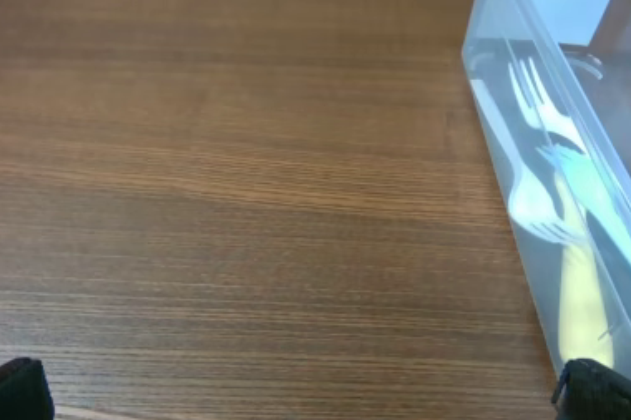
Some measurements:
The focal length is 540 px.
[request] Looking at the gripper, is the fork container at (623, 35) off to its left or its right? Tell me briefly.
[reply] Right, judging by the image.
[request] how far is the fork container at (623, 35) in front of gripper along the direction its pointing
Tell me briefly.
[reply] Around 0.346 m forward.
